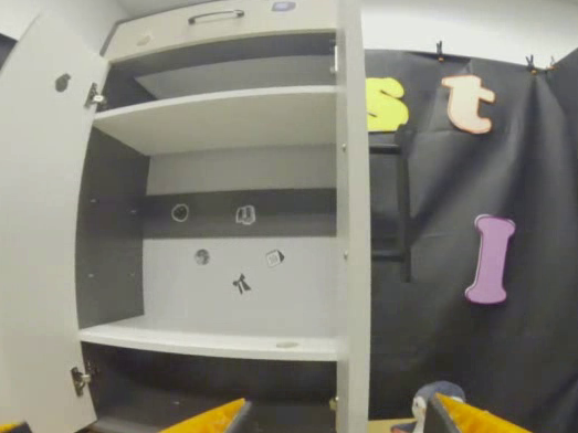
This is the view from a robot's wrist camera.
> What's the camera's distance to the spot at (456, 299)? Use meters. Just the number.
0.976
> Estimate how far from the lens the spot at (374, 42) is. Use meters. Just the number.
1.257
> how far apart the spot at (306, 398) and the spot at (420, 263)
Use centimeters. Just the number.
56.3
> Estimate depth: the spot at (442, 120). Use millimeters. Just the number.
1080
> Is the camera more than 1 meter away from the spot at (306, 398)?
No
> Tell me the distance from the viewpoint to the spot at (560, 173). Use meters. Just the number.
0.935
